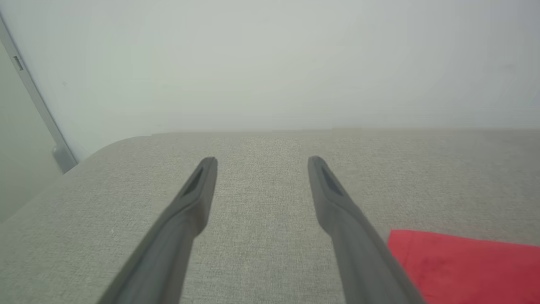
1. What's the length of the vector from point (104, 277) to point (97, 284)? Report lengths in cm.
0.7 centimeters
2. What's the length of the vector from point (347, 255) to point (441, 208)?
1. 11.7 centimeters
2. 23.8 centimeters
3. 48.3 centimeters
2.
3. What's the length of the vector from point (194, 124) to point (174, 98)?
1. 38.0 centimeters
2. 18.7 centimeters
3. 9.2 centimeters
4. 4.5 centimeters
3.
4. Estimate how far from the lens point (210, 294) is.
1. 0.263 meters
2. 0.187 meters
2.
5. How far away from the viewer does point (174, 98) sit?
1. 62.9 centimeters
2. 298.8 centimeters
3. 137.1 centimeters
1.
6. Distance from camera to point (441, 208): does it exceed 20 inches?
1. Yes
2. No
2.
